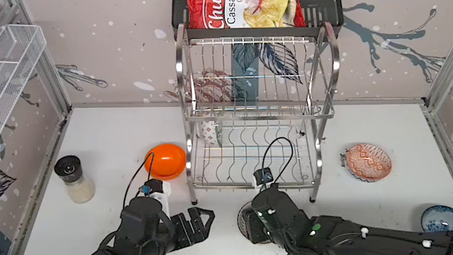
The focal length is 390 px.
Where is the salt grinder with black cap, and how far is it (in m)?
(69, 170), 0.942 m
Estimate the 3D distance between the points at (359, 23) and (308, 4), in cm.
20.3
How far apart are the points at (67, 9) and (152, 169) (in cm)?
48.9
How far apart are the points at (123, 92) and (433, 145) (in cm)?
97.9
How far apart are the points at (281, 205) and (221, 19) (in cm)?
47.9
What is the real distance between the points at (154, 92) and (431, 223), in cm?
88.3
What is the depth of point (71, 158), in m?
0.957
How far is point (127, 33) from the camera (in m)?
1.107
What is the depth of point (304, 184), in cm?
98.9
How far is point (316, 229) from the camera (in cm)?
65.1
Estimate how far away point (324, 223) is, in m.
0.651
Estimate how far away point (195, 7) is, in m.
0.919
